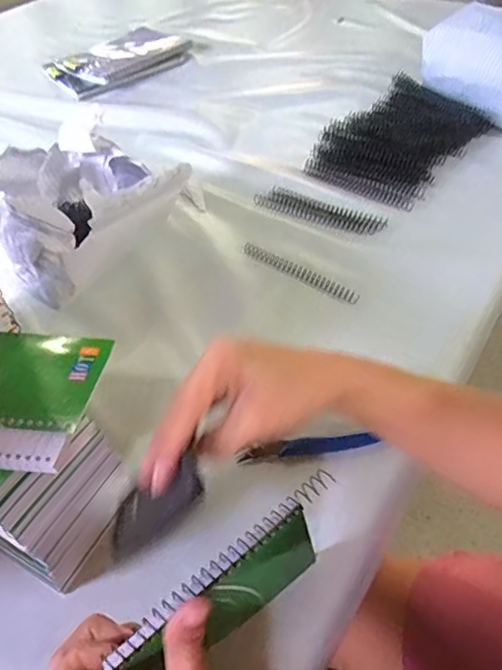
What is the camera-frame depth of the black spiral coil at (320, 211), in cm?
63.9
